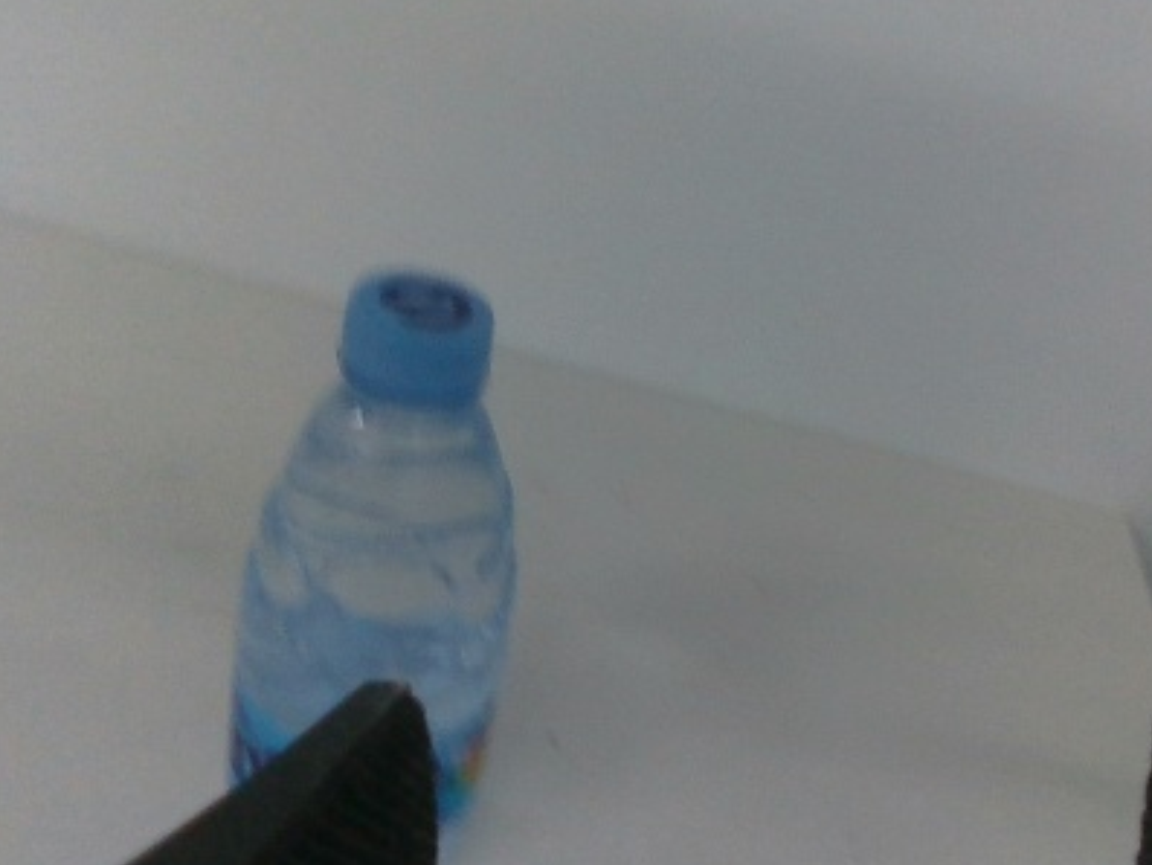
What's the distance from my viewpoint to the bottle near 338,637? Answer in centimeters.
roughly 31.0 centimeters
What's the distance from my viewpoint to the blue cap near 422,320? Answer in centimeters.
roughly 28.8 centimeters
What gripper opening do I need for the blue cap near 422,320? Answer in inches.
roughly 1.3 inches
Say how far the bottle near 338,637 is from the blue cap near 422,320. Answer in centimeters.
roughly 8.0 centimeters
